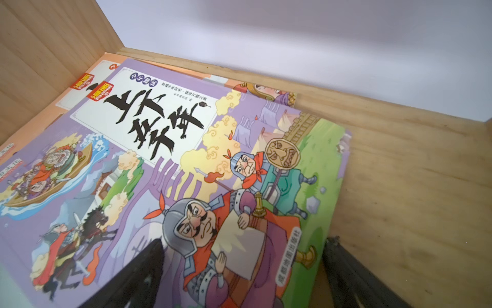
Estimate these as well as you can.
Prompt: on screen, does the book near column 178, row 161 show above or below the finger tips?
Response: Above.

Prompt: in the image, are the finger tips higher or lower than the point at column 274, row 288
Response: Higher.

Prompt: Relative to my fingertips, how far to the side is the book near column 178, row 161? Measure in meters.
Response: left: 0.04

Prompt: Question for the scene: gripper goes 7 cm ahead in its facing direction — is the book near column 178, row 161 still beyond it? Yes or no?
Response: No.

